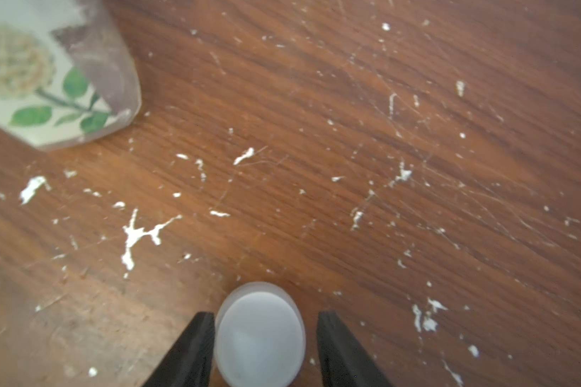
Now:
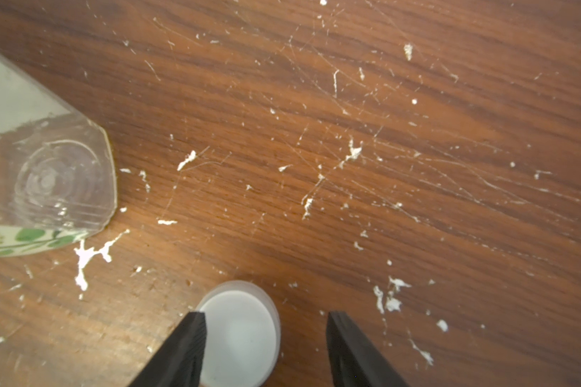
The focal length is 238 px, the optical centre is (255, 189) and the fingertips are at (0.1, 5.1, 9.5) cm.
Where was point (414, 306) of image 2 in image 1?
[449, 329]
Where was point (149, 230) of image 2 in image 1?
[201, 219]
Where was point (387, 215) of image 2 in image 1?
[430, 238]
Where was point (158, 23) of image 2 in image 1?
[227, 18]
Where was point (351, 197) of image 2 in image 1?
[398, 216]
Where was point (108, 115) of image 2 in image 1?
[170, 99]
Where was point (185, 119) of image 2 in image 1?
[245, 116]
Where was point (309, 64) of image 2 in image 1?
[368, 83]
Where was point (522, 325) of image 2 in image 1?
[545, 360]
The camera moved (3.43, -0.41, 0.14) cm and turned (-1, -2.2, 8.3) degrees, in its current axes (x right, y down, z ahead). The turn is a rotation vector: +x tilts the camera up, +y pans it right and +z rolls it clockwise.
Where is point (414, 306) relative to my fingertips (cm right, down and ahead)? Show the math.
Same point in image 1: (449, 329)
Lens distortion: small
Without the rotation = (449, 329) rotated by (1, 2.2, -8.3) degrees = (481, 297)
Disparity in x = 481 - 414 = 67 px
Pixels from centre = 481 - 255 = 226 px
Depth = (focal length * move right - pixels from centre * move ahead) / disparity = (238 * 3.43 - 226 * 0.14) / 67 = (816.34 - 31.64) / 67 = 784.7 / 67 = 11.7 cm
Right of the camera ~ 7.8 cm
Down from the camera ~ 5.4 cm
Offset = (right, down, depth) - fingertips = (7.8, 5.4, 11.7) - (0.1, 5.1, 9.5) = (7.7, 0.3, 2.2) cm
Would closing now pinch that exact spot? no
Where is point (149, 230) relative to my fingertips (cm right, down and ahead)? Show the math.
Same point in image 1: (201, 219)
Lens distortion: small
Without the rotation = (201, 219) rotated by (1, 2.2, -8.3) degrees = (215, 221)
Disparity in x = 215 - 149 = 66 px
Pixels from centre = 215 - 255 = -40 px
Depth = (focal length * move right - pixels from centre * move ahead) / disparity = (238 * 3.43 - (-40) * 0.14) / 66 = (816.34 - (-5.6)) / 66 = 821.94 / 66 = 12.5 cm
Right of the camera ~ -5.6 cm
Down from the camera ~ 2.0 cm
Offset = (right, down, depth) - fingertips = (-5.6, 2.0, 12.5) - (0.1, 5.1, 9.5) = (-5.7, -3.1, 3.0) cm
Would closing now pinch that exact spot? no
